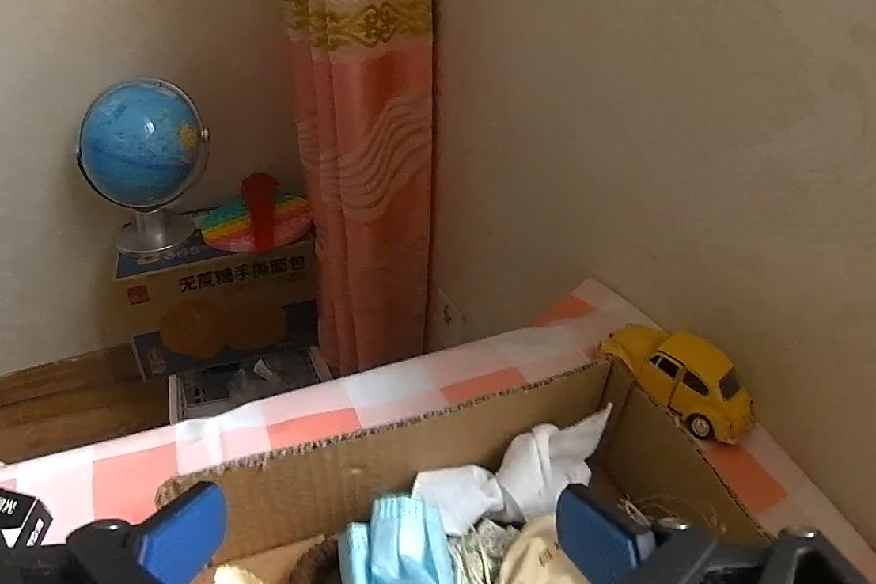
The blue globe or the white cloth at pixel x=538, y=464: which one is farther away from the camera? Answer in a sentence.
Seen from the camera, of the blue globe and the white cloth at pixel x=538, y=464 the further one is the blue globe.
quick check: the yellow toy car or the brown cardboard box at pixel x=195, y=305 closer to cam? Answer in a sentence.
In the depth comparison of the yellow toy car and the brown cardboard box at pixel x=195, y=305, the closer one is the yellow toy car.
